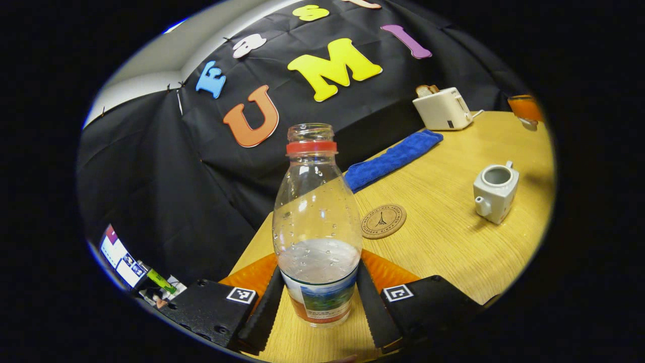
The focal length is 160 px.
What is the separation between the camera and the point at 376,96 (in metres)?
0.507

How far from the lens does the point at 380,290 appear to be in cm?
6.8

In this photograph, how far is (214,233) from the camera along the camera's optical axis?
23.07 inches

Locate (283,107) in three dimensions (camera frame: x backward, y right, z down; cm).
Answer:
(-58.5, -15.8, -36.0)

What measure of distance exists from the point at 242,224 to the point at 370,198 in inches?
25.67

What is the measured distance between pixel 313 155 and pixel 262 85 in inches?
29.24

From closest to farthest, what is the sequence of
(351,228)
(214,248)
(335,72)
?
(351,228) → (335,72) → (214,248)

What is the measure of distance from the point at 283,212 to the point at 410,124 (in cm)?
66.3

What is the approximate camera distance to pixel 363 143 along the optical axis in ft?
1.933

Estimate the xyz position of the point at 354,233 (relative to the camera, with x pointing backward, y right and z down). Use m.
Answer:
(-0.093, 0.020, 0.035)

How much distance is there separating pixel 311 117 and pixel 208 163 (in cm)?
58.3

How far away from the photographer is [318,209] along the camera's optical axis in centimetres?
8.5

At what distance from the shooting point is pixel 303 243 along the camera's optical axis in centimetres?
8.4

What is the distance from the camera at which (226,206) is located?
68.1 cm

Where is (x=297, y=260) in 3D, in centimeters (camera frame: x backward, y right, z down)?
(-8.5, -1.5, 5.3)

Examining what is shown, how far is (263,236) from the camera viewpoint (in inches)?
18.48

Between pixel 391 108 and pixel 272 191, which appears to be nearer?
pixel 391 108

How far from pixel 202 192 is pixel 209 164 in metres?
0.175

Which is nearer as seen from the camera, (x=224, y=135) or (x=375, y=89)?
(x=375, y=89)

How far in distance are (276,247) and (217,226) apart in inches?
28.27

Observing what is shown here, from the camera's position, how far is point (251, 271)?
90mm

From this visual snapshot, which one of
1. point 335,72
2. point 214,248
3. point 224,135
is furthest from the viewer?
point 224,135

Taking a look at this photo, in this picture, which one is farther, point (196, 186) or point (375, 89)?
point (196, 186)
